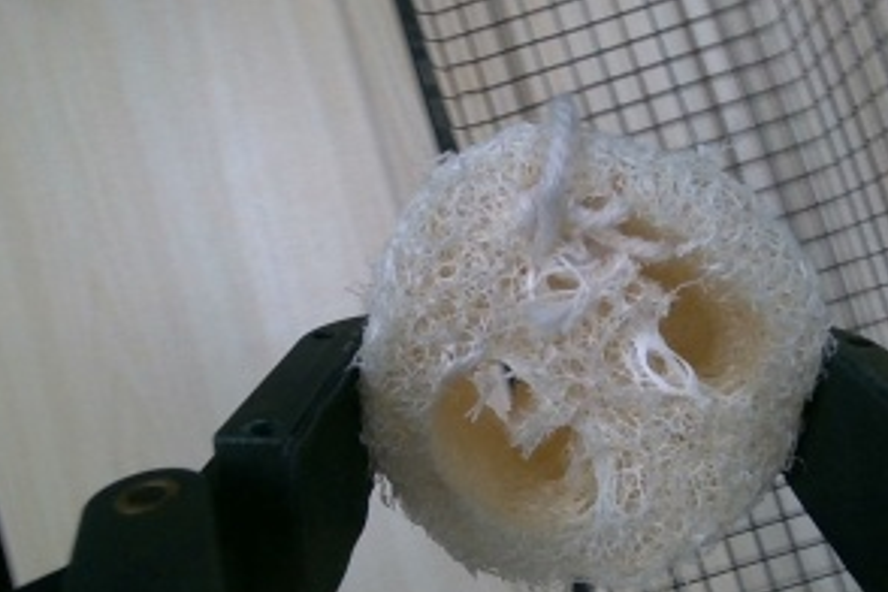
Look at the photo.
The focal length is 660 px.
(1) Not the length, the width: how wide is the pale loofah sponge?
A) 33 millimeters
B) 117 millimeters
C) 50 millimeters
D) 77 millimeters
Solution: C
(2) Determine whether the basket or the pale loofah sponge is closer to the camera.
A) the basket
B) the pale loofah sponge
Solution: B
